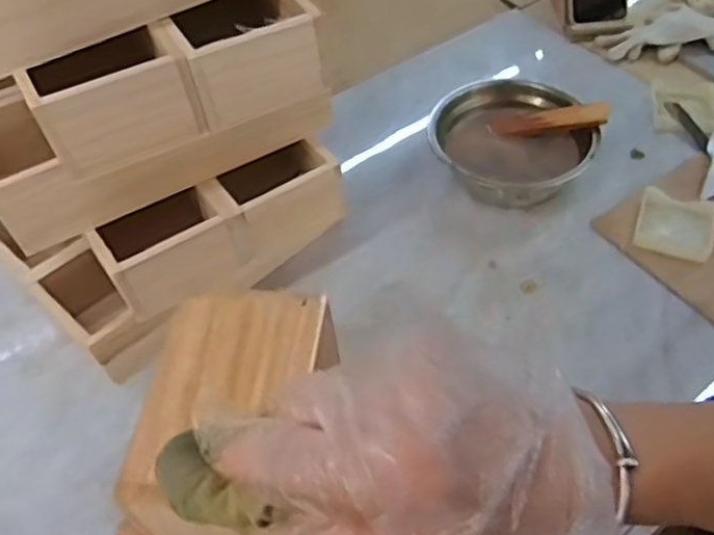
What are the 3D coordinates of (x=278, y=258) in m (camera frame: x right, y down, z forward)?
(-0.066, -0.007, 0.614)

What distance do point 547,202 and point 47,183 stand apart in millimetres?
468

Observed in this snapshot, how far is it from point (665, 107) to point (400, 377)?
0.715 meters

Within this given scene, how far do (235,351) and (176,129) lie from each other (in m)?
0.266

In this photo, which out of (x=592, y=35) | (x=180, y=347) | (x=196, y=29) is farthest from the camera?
(x=592, y=35)

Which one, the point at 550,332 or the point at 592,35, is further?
the point at 592,35

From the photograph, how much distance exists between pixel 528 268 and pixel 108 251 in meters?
0.381

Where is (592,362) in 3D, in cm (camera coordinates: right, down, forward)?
(21.9, 8.8, 61.6)

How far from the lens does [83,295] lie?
62.4 cm

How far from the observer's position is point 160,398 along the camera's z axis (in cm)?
28.6

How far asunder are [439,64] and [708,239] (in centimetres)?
43.5

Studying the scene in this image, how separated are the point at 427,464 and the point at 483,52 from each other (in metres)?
0.827

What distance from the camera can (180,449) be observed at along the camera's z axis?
0.251 meters

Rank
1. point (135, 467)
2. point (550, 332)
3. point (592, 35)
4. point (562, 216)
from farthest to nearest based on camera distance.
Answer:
point (592, 35) > point (562, 216) > point (550, 332) > point (135, 467)

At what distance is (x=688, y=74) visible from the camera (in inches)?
33.60

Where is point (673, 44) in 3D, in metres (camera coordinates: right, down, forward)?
(0.421, -0.296, 0.883)

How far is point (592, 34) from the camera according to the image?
2.997 ft

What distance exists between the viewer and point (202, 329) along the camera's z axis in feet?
0.998

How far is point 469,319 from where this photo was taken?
637 mm

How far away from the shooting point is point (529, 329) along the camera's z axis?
0.637 metres

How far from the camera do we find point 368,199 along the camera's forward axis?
0.792 meters

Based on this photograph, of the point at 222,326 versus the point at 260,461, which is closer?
the point at 260,461

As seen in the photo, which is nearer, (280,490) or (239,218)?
(280,490)
